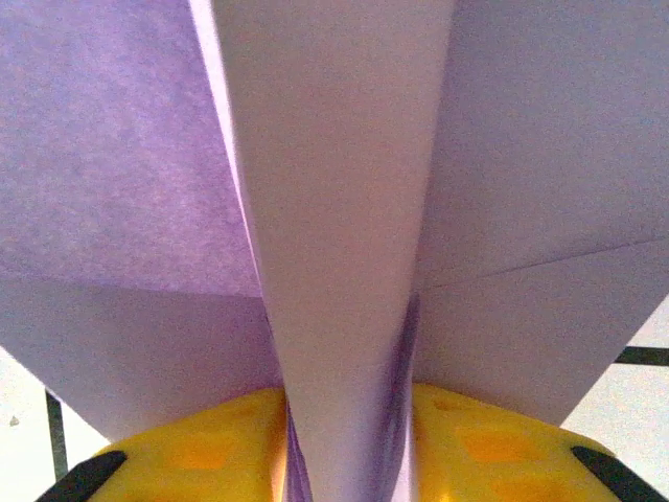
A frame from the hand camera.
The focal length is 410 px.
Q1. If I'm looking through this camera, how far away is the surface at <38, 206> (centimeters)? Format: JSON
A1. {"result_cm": 9.2}

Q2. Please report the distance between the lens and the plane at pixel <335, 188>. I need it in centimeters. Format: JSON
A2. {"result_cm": 7.5}

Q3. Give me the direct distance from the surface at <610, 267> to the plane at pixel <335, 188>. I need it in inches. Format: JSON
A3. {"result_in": 2.5}

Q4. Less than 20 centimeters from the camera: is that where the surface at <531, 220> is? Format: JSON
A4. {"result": true}

